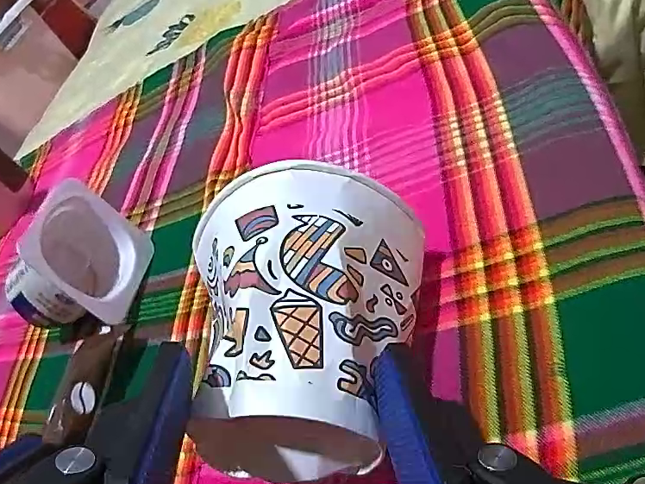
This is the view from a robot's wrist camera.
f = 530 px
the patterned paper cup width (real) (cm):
5.2
